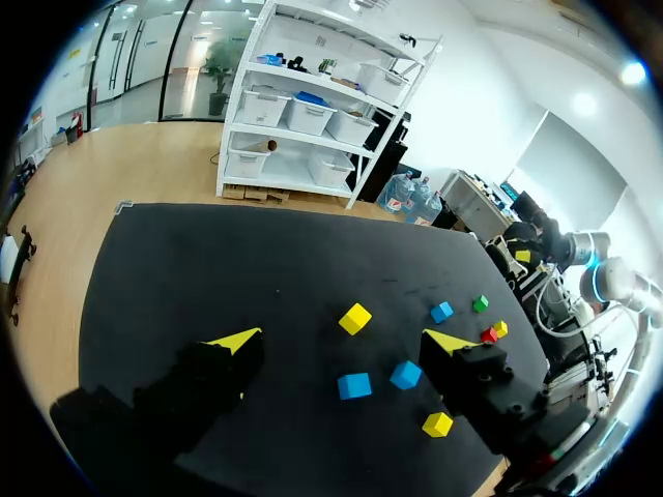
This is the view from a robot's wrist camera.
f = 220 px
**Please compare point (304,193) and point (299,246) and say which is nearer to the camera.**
Point (299,246).

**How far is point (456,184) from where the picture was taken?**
258.0 centimeters.

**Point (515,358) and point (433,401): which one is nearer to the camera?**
Point (433,401).

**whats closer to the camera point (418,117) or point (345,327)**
Point (345,327).

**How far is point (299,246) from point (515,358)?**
64.9 centimeters.

